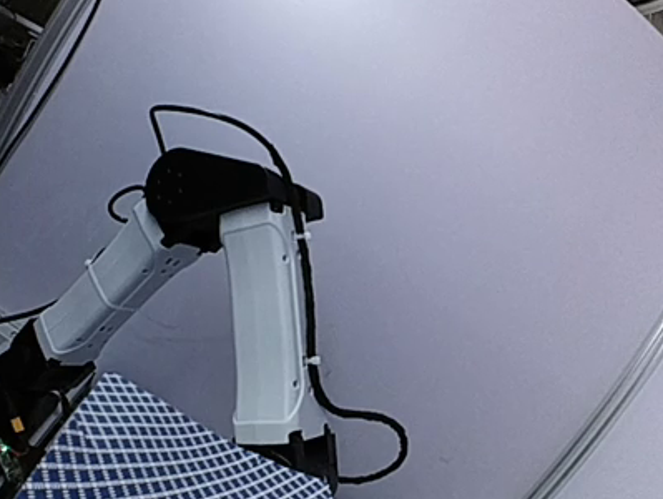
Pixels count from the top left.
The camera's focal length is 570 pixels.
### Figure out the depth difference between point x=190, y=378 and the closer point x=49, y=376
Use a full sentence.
The front-to-back separation from point x=49, y=376 back to point x=190, y=378 is 11.3 inches.

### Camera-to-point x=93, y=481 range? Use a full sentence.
The distance from the camera to point x=93, y=481 is 3.0 inches.

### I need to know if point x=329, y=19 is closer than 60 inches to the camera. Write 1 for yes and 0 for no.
1

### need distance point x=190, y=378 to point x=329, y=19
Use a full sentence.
The vector from point x=190, y=378 to point x=329, y=19 has a length of 21.6 inches.

